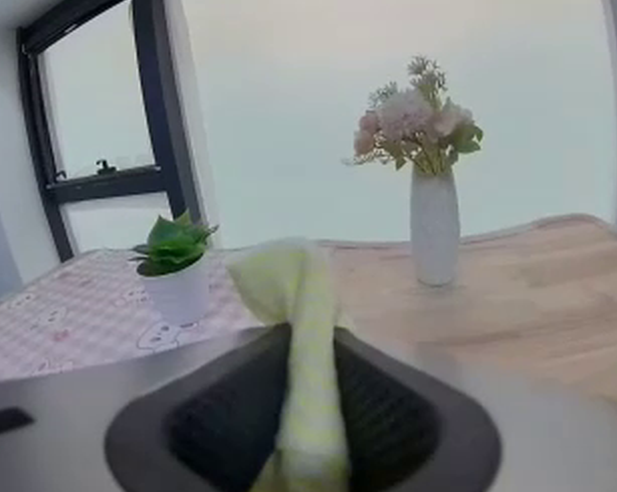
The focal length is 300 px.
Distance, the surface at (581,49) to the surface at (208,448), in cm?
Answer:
127.1 centimetres
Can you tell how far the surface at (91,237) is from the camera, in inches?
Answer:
The depth is 54.0 inches.
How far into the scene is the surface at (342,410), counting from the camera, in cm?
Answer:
Somewhere near 10.5 centimetres.
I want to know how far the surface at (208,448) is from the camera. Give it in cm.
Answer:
The depth is 7.3 centimetres.
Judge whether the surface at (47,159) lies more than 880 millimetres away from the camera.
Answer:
yes
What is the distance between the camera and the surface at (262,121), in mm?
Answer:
992 millimetres from the camera.
